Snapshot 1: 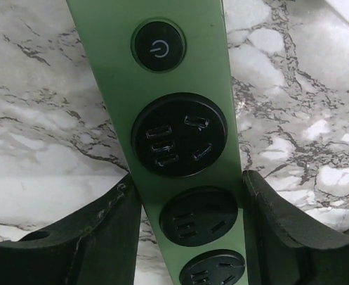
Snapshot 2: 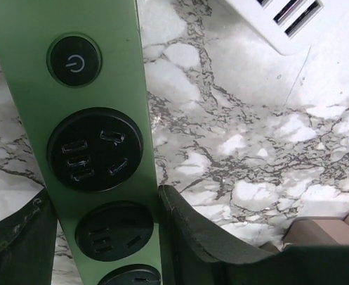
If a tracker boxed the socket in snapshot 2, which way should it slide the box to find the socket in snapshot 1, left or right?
Right

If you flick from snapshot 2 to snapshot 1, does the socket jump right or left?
Right

